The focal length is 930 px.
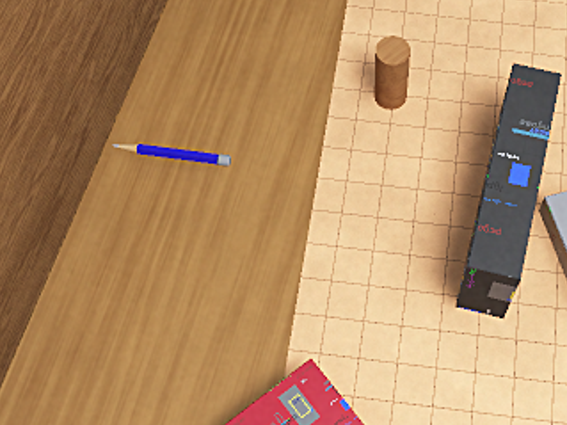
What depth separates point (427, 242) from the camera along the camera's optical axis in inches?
29.44

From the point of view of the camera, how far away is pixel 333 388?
676 millimetres

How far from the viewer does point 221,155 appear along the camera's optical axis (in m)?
0.788

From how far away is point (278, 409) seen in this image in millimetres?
673

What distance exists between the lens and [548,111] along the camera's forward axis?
27.18 inches

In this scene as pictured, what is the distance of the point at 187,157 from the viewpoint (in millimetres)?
791

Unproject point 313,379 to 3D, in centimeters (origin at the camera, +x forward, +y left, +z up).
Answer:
(68.0, -2.3, -12.1)

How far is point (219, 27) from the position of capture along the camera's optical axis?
0.854 meters

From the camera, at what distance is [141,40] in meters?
1.794

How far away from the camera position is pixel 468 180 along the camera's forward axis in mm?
768
